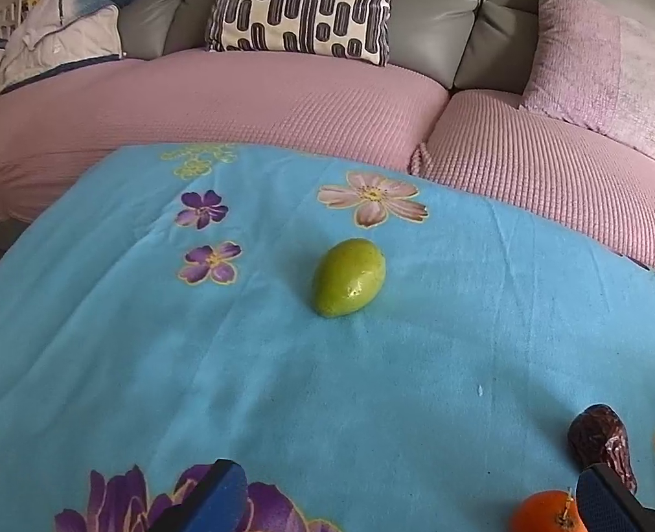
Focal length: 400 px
Going straight from the dark wrinkled date seen at 602,444 to the green fruit seen at 349,277 covers 16 centimetres.
The dark wrinkled date seen at 602,444 has a depth from the camera of 14 centimetres.
When the green fruit seen at 349,277 and the spot at 466,170 are compared by camera distance, the farther is the spot at 466,170.
From the camera's viewpoint, the farther of the spot at 472,461 and the spot at 393,236 is the spot at 393,236.
Between the spot at 403,85 and the spot at 381,433, the one lying at greater depth is the spot at 403,85.
